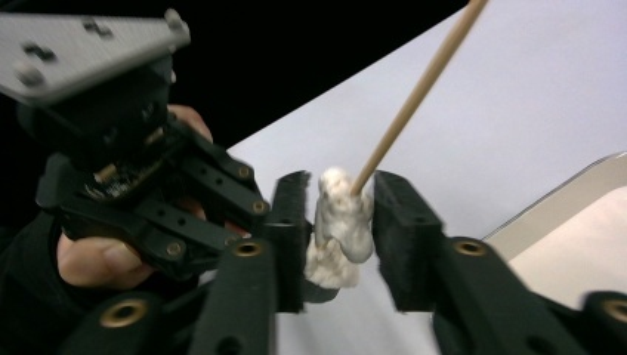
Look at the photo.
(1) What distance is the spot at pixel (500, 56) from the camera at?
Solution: 32.1cm.
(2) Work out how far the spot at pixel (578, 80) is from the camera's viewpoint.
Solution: 24.4cm.
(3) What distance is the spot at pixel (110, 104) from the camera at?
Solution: 11.1cm.
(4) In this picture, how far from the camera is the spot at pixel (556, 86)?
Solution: 25.1cm.
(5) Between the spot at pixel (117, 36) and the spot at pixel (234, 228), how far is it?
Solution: 9.1cm.
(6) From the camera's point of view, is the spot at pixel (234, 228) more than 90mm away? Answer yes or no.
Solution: Yes.
